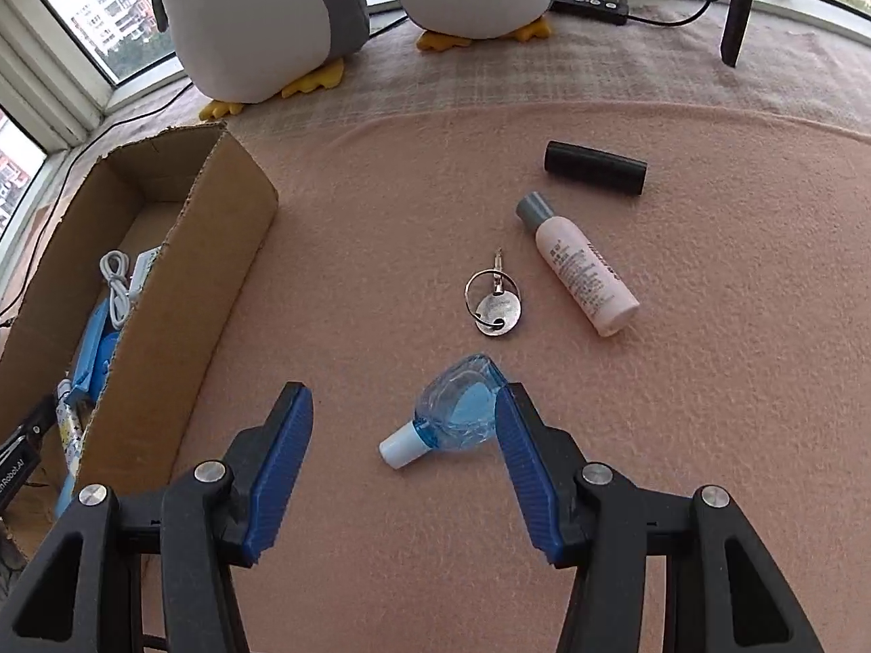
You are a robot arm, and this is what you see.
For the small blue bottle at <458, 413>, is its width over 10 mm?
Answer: yes
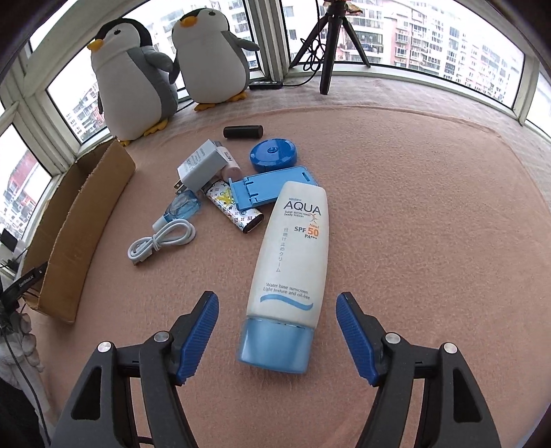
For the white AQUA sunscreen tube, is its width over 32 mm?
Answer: yes
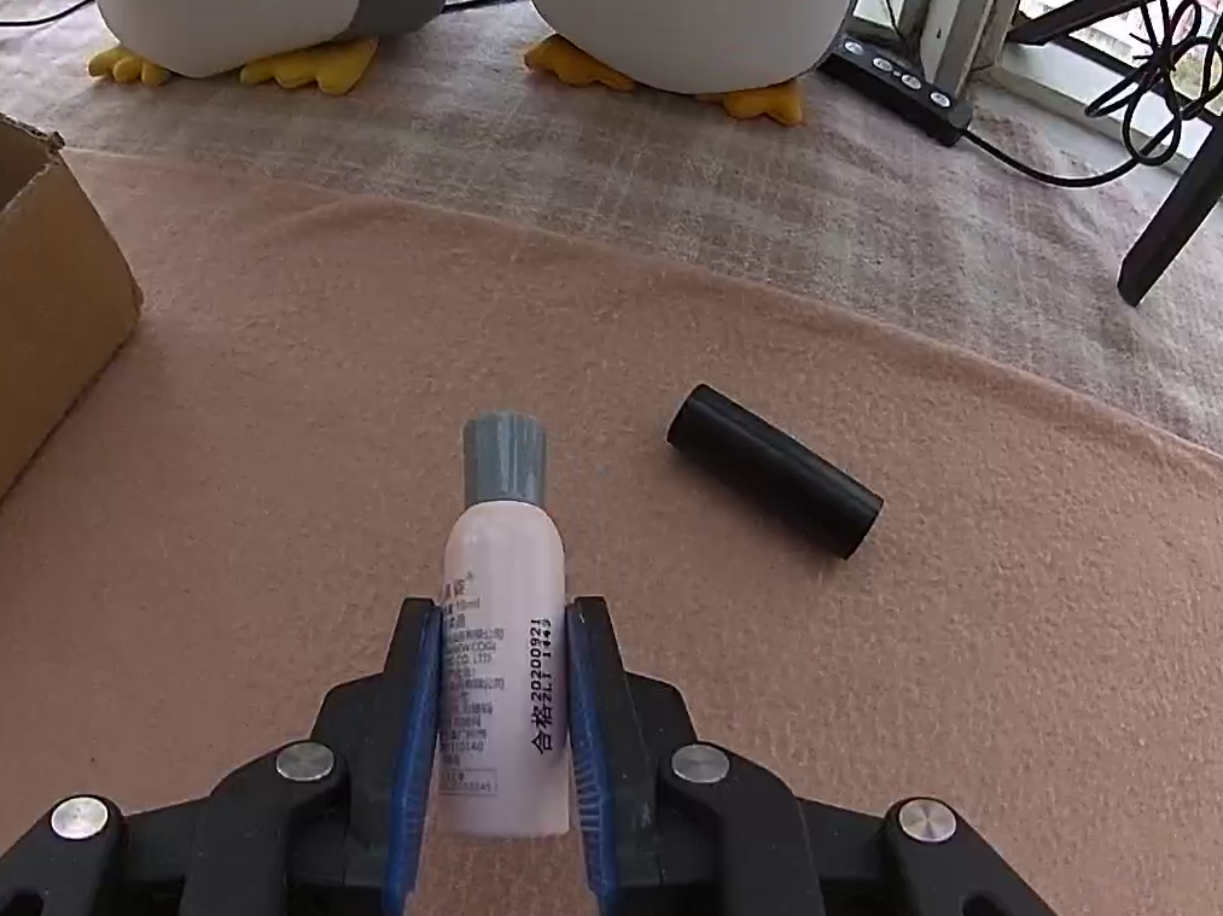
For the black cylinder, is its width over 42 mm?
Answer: no
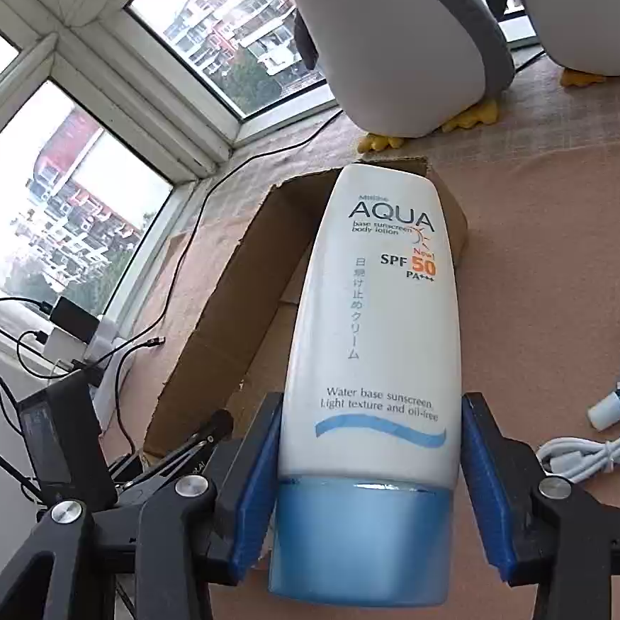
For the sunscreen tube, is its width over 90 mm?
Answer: no
